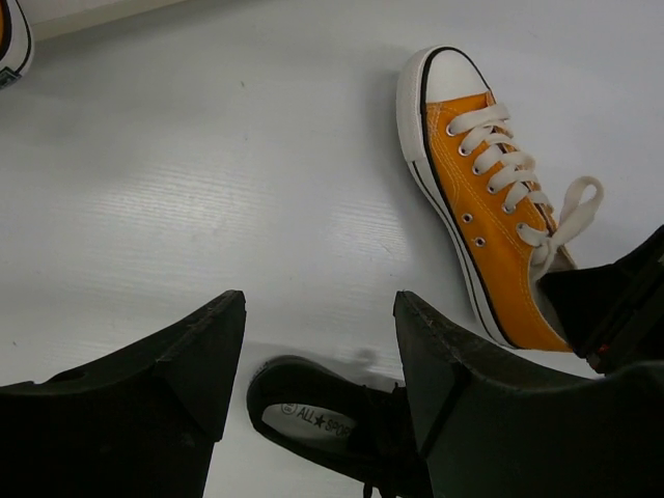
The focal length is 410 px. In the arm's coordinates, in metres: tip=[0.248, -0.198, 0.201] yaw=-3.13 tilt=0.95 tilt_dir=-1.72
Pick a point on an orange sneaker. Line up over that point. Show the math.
Orange sneaker: at (467, 163)
Spot straight below the gripper: (277, 284)
Error right in the picture ~ 0.138 m
Error up in the picture ~ 0.091 m
Picture right, in the arm's axes = (cos(yaw), sin(yaw)) = (cos(-3.13), sin(-3.13)) = (-1.000, -0.012)
Picture up, in the arm's axes = (-sin(yaw), cos(yaw)) = (0.012, -1.000)
Move = error right * picture right + error up * picture up = 0.138 * (-1.000, -0.012) + 0.091 * (0.012, -1.000) = (-0.137, -0.093) m
Goal = tip + move = (0.248, -0.198) + (-0.137, -0.093) = (0.111, -0.291) m
Distance to move = sqrt((-0.137)**2 + (-0.093)**2) = 0.166 m
Lined up to begin with (within 0.02 m)? 0.166 >= 0.02, so no
